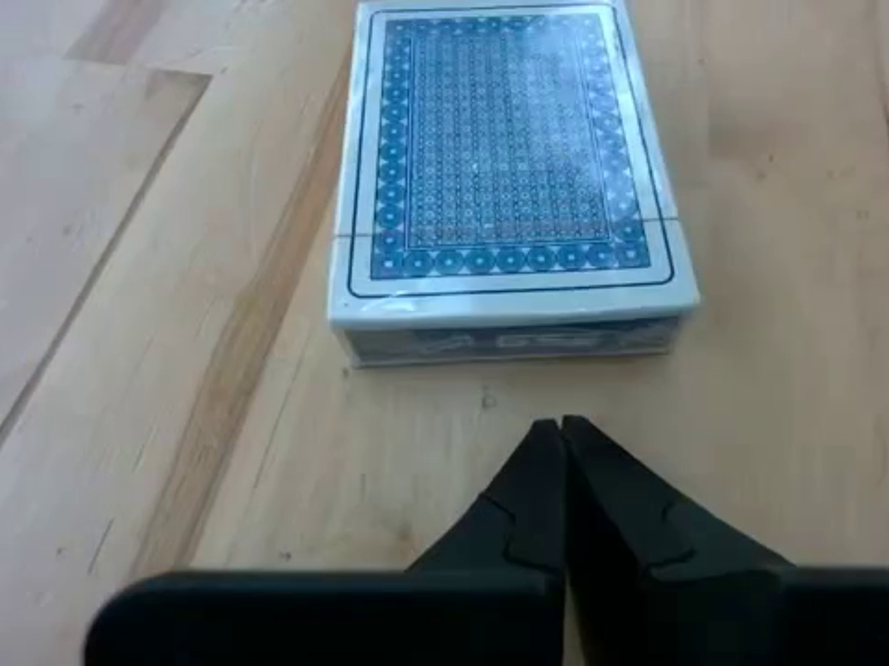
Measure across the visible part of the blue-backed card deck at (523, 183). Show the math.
Actual size ≈ 5.9 cm
Endpoints: (339, 183), (669, 183)
Apparent size = 669 - 339 = 330 px
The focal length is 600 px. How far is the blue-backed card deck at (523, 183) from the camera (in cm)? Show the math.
Depth = focal length × actual size / apparent size = 600 × 5.9 / 330 = 10.7 cm
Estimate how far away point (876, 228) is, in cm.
11.9
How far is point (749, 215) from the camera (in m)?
0.12
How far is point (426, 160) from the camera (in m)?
0.11
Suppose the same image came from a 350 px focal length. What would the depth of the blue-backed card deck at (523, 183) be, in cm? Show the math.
Depth = focal length × actual size / apparent size = 350 × 5.9 / 330 = 6.3 cm
